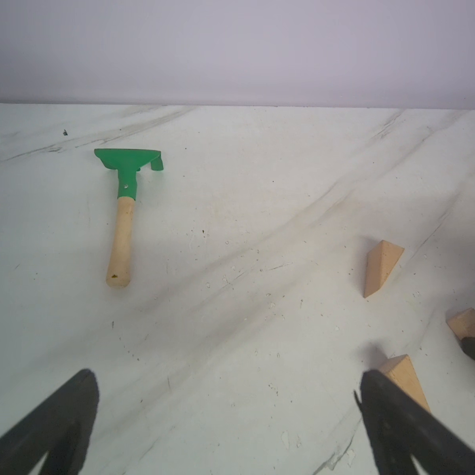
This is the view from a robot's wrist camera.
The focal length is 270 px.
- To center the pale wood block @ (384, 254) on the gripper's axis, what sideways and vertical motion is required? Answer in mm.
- right 166 mm, then down 61 mm
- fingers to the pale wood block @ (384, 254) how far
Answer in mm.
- approximately 256 mm
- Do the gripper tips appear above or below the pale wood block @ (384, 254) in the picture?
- below
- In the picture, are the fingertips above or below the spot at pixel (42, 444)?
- above
